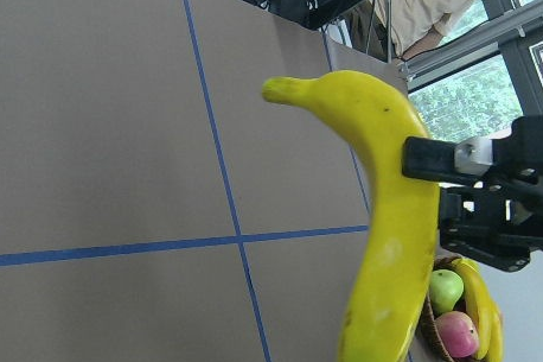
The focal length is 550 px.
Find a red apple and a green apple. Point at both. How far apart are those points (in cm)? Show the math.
Red apple: at (457, 330), depth: about 99.7 cm
Green apple: at (446, 284), depth: about 103.9 cm
Offset across the image: about 7.8 cm
Depth offset = 103.9 - 99.7 = 4.2 cm
Distance = sqrt(offset across the image^2 + depth offset^2) = sqrt(7.8^2 + 4.2^2) = 8.9 cm
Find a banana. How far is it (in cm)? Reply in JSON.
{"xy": [478, 298], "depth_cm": 104.6}
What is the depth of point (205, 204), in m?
0.693
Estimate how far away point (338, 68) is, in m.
1.109
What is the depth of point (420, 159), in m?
0.302
